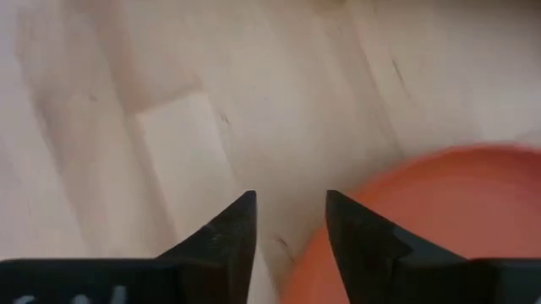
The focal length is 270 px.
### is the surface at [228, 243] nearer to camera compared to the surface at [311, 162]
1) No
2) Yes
2

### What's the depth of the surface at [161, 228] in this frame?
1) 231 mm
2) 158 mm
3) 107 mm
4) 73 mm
2

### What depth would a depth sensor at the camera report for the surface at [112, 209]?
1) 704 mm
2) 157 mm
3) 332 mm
2

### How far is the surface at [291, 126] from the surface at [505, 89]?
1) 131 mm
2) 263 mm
1

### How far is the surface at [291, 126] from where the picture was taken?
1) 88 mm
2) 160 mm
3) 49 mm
2

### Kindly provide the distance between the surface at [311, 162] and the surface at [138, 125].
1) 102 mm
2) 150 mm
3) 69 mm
1

